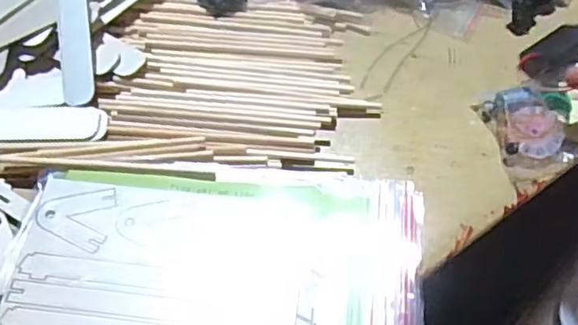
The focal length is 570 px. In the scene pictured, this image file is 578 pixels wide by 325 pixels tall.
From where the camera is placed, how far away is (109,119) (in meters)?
0.43

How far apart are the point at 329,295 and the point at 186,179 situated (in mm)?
127

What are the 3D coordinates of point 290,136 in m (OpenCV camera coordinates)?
(0.001, -0.019, 0.430)

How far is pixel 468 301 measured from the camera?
890 millimetres

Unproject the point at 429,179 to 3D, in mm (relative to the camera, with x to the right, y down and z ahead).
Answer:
(103, 13, 422)

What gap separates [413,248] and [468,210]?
0.178 ft

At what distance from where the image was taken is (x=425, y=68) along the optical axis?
48.3cm

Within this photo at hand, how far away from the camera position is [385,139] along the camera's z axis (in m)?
0.44

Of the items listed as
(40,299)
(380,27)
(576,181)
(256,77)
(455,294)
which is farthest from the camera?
(455,294)

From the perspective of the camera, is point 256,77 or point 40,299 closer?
point 40,299

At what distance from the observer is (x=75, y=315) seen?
1.130 feet

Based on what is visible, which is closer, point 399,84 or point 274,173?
point 274,173

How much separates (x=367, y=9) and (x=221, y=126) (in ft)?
0.59

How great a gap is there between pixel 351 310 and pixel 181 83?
0.21 metres

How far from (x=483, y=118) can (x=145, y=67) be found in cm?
26.5

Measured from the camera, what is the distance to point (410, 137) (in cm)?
44.2

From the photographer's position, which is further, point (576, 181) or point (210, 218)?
point (576, 181)

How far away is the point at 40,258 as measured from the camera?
0.36 meters

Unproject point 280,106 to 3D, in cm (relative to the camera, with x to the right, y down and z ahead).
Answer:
(-0.6, -4.2, 43.9)

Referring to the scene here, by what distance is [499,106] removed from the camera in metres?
0.44

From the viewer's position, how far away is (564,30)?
480mm

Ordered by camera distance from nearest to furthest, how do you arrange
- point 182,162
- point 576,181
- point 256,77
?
1. point 182,162
2. point 256,77
3. point 576,181

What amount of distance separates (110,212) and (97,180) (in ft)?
0.10
